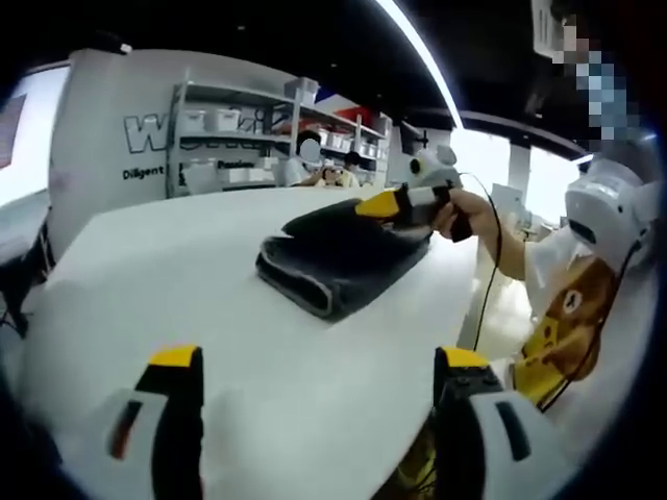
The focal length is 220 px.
range pixel column 461, row 240 to the white round-edged table at column 146, row 281 = 45.4 cm
depth to the white round-edged table at column 146, row 281 = 22.8 cm
pixel column 461, row 240 z-depth = 27.4 cm
deeper of pixel column 296, row 419 and pixel column 264, row 389 = pixel column 264, row 389
pixel column 318, row 101 depth beyond pixel column 272, row 366 = 337.0 cm
depth at pixel column 396, row 382 = 14.5 cm
pixel column 272, row 366 ↔ pixel column 257, row 156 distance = 329.2 cm
pixel column 257, row 156 range from camera = 292.8 cm
